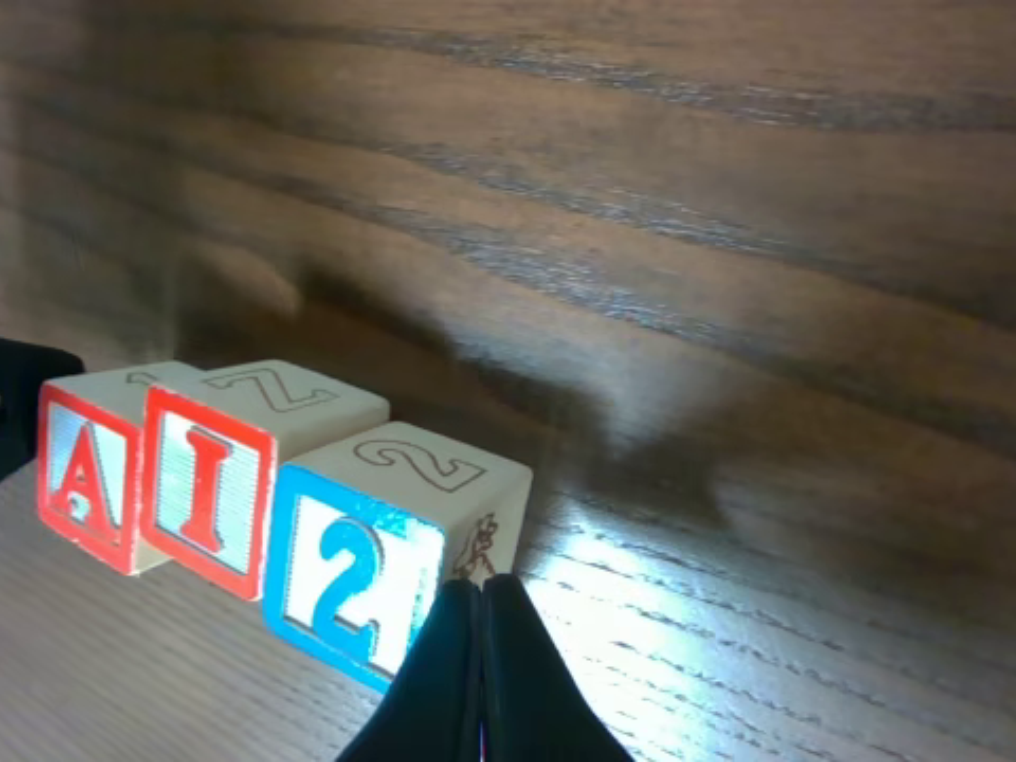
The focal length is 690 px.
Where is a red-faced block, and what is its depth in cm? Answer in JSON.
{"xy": [94, 401], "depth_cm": 12.3}
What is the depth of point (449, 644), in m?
0.07
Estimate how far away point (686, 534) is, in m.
0.11
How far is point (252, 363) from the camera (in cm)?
14.3
